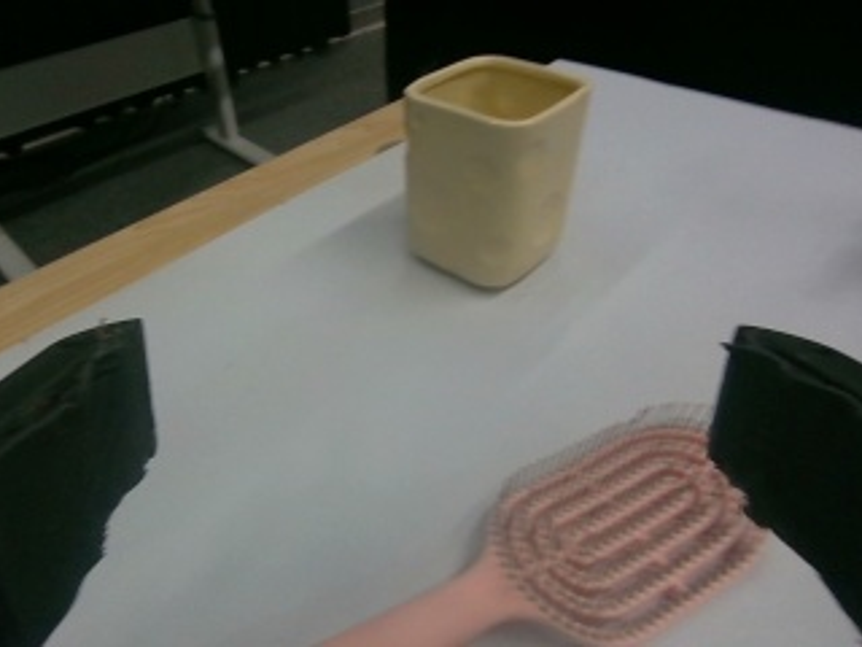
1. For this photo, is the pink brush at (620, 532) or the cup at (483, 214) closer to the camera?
The pink brush
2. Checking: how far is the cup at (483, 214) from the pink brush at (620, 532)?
0.17 metres
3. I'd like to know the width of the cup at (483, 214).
0.10 metres
